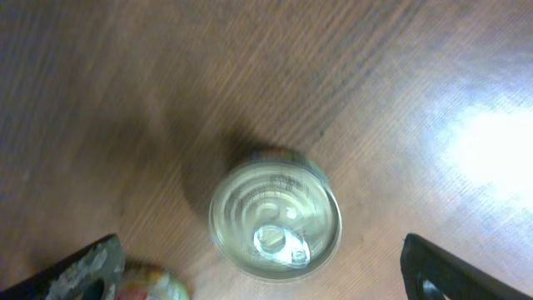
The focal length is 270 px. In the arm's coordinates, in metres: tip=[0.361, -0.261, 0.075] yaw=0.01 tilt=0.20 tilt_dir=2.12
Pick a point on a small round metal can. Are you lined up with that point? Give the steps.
Small round metal can: pixel (275, 213)
Where the gripper would land: (274, 186)
Gap right in the image ≈ 0.001 m
Gap up in the image ≈ -0.017 m
Image right, in the arm's axes = (cos(yaw), sin(yaw)) = (cos(0.01), sin(0.01)) = (1.000, 0.010)
Image up, in the arm's axes = (-sin(yaw), cos(yaw)) = (-0.010, 1.000)
Move = gap right × image right + gap up × image up = 0.001 × (1.000, 0.010) + (-0.017) × (-0.010, 1.000) = (0.001, -0.017) m
New position = tip + move = (0.361, -0.261) + (0.001, -0.017) = (0.362, -0.278) m
Distance to move = √(0.001² + (-0.017)²) = 0.017 m
Lined up (within 0.02 m)? 0.017 < 0.02, so yes
